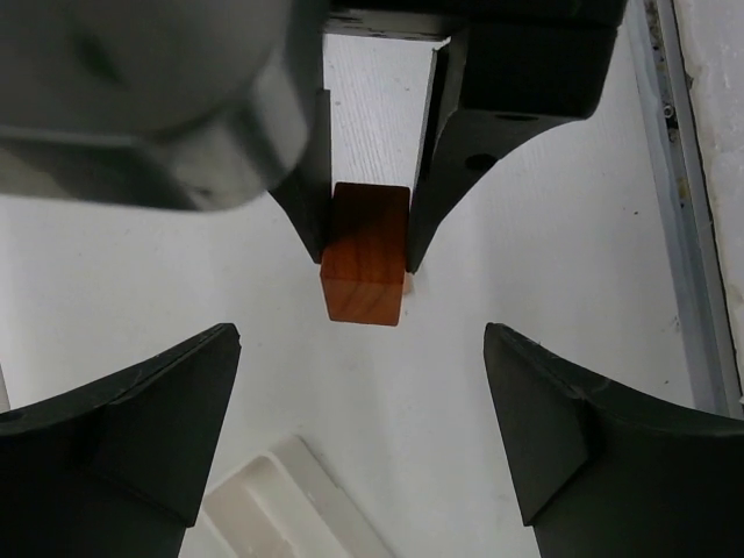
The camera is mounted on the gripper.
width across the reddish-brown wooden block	29 mm
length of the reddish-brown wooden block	56 mm
